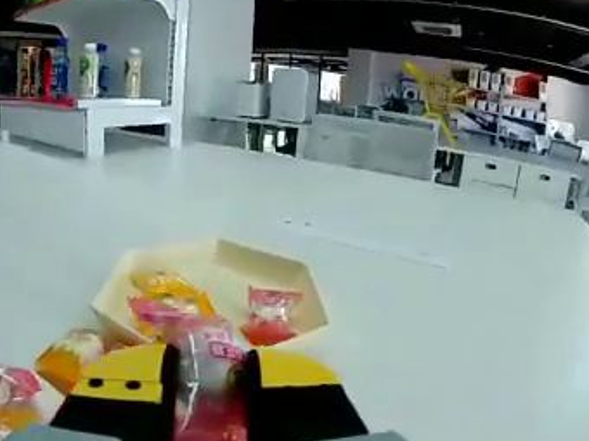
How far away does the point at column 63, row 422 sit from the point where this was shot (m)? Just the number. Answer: 0.057
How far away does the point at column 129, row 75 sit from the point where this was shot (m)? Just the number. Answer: 1.056
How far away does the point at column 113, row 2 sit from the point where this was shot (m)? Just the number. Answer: 0.924
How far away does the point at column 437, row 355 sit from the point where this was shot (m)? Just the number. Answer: 0.313
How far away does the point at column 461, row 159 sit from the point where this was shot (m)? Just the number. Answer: 2.239
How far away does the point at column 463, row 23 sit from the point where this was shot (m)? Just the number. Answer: 5.236
